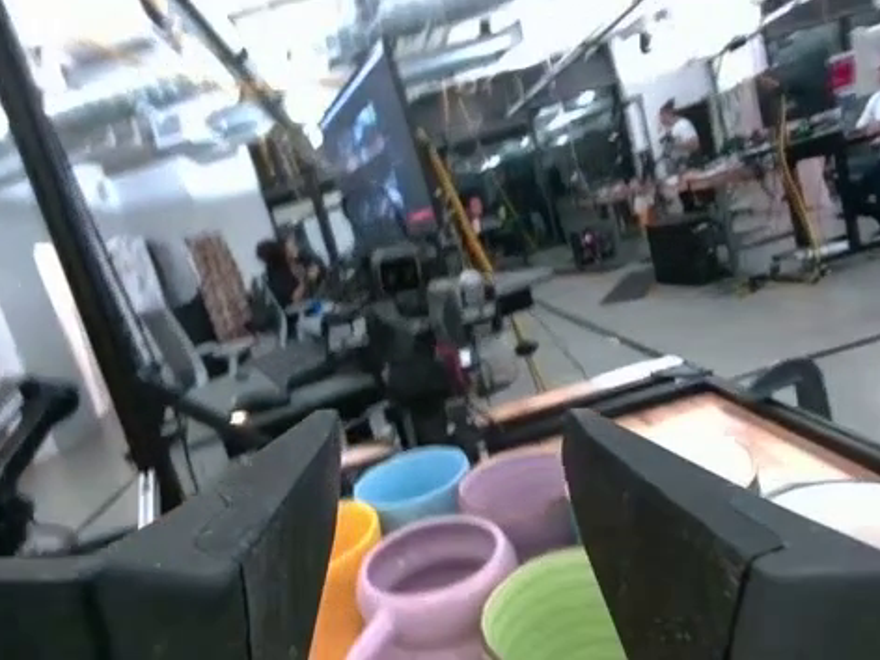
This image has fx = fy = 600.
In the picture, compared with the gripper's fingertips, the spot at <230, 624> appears lower.
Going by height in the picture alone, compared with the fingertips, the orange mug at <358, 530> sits lower.
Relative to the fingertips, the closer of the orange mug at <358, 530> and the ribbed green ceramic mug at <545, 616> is the ribbed green ceramic mug.
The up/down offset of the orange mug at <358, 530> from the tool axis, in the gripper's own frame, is 22.8 cm down.
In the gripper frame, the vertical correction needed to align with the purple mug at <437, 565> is 20.1 cm down.
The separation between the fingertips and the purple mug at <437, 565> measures 27.5 cm.
